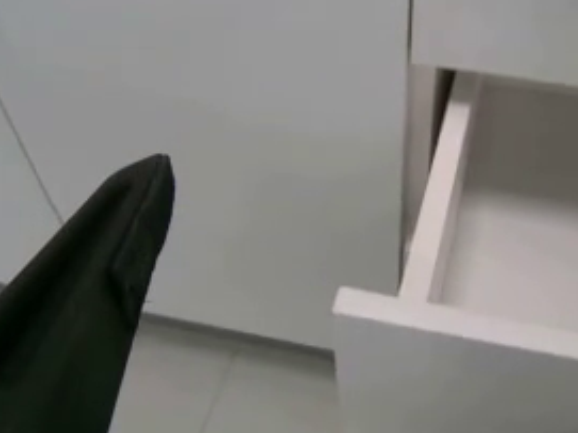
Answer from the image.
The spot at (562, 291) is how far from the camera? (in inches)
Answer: approximately 22.6in
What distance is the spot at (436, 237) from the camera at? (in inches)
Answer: approximately 17.7in
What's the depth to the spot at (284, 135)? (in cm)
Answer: approximately 60.8cm
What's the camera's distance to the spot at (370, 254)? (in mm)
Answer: approximately 684mm
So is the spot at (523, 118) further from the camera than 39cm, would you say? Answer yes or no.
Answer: yes
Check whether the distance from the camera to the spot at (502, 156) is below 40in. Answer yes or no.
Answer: yes
